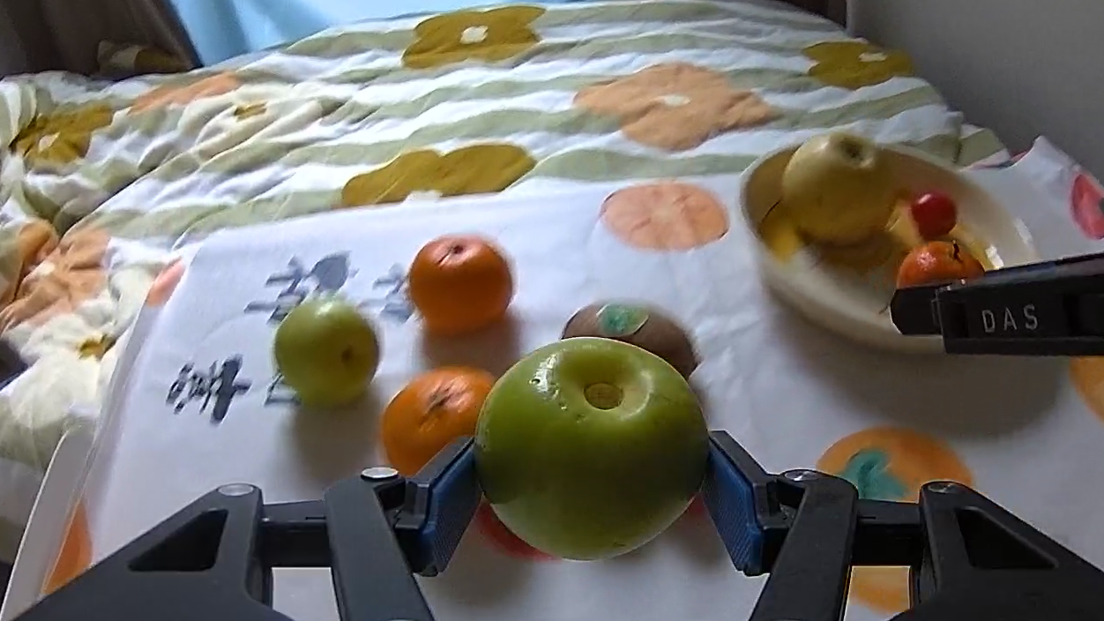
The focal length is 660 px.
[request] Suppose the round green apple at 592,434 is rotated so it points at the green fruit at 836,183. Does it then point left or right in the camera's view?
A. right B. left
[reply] A
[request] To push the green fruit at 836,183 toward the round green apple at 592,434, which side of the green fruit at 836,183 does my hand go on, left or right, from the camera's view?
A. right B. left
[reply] A
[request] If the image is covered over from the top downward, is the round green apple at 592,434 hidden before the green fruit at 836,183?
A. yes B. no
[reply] B
